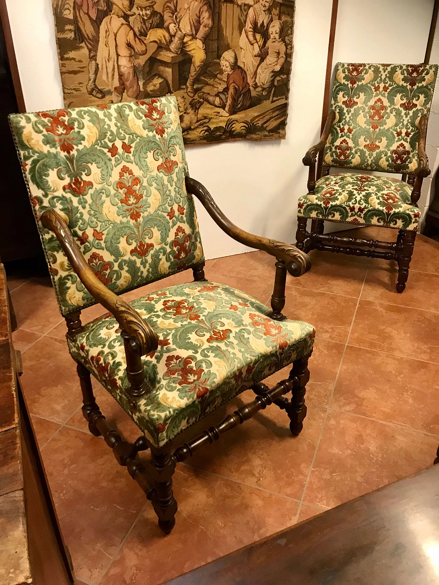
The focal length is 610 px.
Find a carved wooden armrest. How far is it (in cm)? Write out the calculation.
Pixel: (101, 291)
Endpoints: (43, 213), (151, 351)
Size in pixels = sqrt((151 - 43)^2 + (351 - 213)^2) = 175 px
Actual size: about 49.5 cm
Depth = focal length * actual size / size in pixels = 610 * 49.5 / 175 = 172.5 cm
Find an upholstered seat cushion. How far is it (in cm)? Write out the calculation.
Pixel: (192, 354)
Endpoints: (92, 373), (312, 327)
Size in pixels = sqrt((312 - 92)^2 + (373 - 327)^2) = 225 px
Actual size: about 70.0 cm
Depth = focal length * actual size / size in pixels = 610 * 70.0 / 225 = 189.8 cm
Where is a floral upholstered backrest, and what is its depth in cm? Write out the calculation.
Pixel: (111, 192)
Endpoints: (78, 108), (145, 282)
Size in pixels = sqrt((145 - 78)^2 + (282 - 108)^2) = 186 px
Actual size: about 60.9 cm
Depth = focal length * actual size / size in pixels = 610 * 60.9 / 186 = 199.7 cm
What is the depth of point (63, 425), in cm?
236.7
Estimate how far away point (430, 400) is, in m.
2.485
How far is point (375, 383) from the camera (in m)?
2.584
